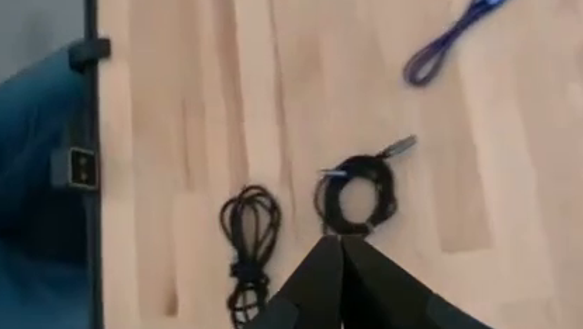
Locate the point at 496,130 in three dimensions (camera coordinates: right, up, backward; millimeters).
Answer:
(199, 33, -442)

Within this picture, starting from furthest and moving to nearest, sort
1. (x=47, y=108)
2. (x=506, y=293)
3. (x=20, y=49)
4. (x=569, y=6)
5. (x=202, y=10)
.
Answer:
(x=20, y=49) → (x=47, y=108) → (x=202, y=10) → (x=569, y=6) → (x=506, y=293)

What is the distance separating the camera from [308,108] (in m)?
0.49

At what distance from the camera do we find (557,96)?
0.44 m

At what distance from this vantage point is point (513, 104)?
1.455 ft

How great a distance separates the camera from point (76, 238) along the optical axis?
769 millimetres

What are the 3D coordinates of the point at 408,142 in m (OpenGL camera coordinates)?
(0.113, 0.021, -0.443)

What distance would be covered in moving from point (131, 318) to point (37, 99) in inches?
19.44

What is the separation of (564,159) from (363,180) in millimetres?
188

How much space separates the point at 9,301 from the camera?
2.248 ft

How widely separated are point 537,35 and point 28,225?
84.8 centimetres

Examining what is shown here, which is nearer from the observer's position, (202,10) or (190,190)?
(190,190)

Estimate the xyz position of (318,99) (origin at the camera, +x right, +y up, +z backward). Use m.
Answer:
(0.028, 0.069, -0.488)

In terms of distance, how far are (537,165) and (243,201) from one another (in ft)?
0.95

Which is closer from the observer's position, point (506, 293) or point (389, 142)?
point (506, 293)

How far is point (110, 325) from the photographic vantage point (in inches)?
19.30

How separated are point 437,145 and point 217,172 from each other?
0.760 feet

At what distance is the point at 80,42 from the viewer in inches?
22.05

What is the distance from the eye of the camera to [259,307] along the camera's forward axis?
456 mm

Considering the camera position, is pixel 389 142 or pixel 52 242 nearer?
pixel 389 142

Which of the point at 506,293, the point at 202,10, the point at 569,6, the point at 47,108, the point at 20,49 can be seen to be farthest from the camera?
the point at 20,49

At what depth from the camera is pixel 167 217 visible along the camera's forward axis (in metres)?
0.50

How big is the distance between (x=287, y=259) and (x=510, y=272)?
0.21 metres
